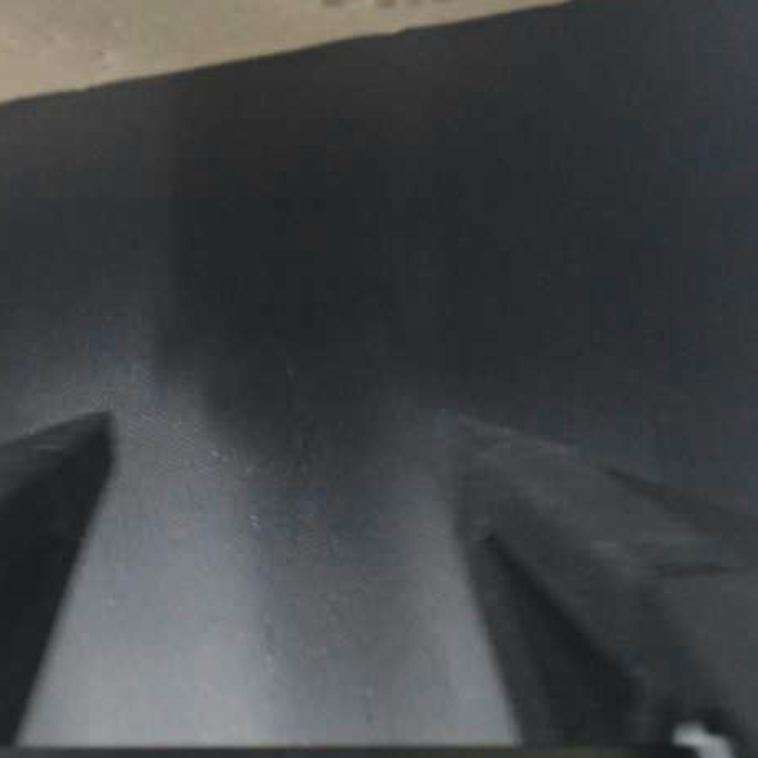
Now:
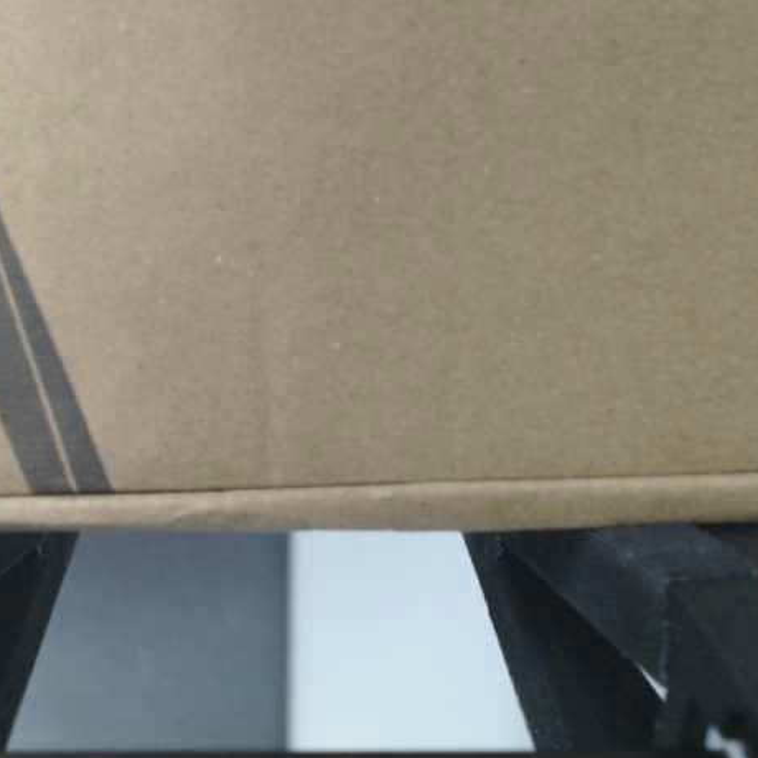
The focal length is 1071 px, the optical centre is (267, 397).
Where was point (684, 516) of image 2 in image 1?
moved
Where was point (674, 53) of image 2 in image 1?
out of view
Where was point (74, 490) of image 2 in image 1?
moved
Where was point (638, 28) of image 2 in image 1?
out of view
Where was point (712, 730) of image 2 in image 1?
on the gripper
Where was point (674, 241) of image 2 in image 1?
out of view
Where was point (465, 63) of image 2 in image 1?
out of view
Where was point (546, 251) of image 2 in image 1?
out of view
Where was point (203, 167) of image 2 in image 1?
out of view
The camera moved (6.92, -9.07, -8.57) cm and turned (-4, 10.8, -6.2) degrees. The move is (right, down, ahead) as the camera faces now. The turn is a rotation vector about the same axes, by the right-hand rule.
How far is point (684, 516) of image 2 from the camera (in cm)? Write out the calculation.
In image 1: it moved, so can't triangulate
Estimated depth: about 9.8 cm
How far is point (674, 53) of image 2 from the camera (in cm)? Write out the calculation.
In image 1: out of view, so can't triangulate
Estimated depth: about 7.8 cm
